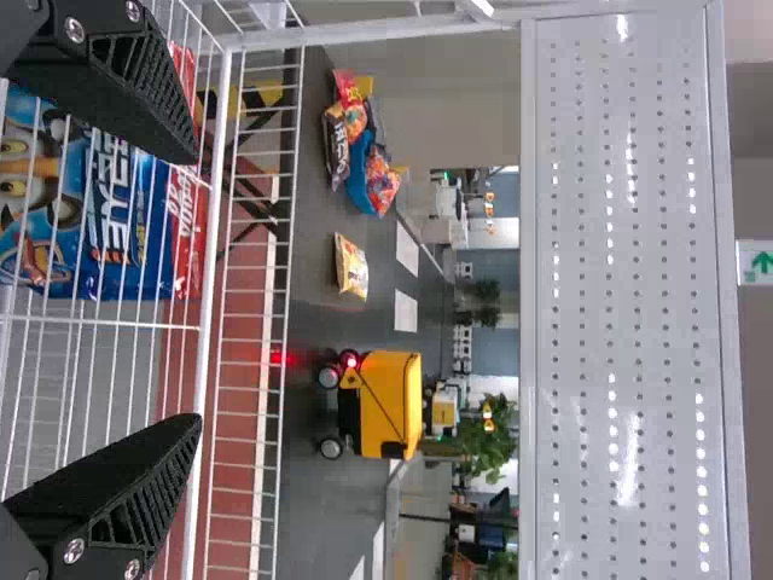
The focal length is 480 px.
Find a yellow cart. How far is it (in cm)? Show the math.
Location: (377, 383)
Opposite edges: (370, 353), (370, 457)
Apparent size = 457 − 353 = 104 px
True size ≈ 74.3 cm
Distance from the camera = focal length × true size / apparent size = 480 × 74.3 / 104 = 342.9 cm
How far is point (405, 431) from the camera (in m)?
3.32
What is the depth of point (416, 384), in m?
3.49
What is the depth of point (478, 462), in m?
7.94
